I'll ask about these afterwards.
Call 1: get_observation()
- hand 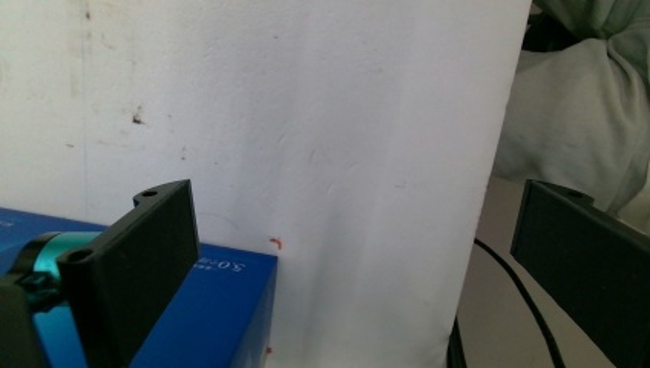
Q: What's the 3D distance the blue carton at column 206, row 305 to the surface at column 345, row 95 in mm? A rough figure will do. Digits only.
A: 159
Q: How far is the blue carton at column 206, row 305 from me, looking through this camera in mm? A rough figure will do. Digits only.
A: 187
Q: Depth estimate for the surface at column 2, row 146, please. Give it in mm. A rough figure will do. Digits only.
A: 253
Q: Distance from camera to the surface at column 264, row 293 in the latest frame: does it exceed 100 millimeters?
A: Yep
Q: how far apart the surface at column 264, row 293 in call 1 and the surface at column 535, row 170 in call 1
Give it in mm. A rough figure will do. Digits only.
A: 307
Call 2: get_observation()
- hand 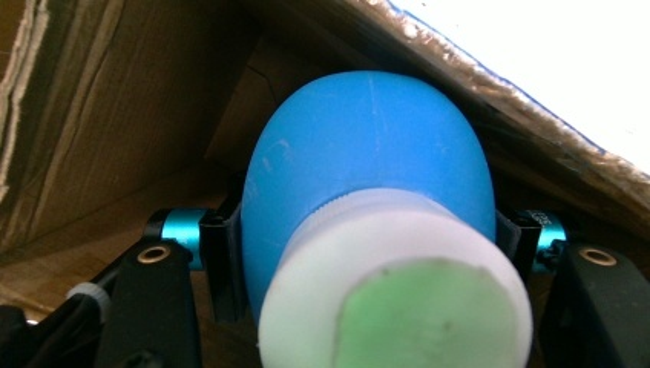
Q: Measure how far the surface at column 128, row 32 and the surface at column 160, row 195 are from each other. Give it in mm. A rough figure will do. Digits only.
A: 86
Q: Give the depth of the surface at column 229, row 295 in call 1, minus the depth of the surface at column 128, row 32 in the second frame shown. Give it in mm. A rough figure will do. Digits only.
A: 110
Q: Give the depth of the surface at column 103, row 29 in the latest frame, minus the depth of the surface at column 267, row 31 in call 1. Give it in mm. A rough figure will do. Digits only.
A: -145
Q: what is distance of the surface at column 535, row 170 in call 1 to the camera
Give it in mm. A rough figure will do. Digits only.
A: 350
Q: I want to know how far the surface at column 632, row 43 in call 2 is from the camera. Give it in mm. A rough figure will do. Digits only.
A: 206
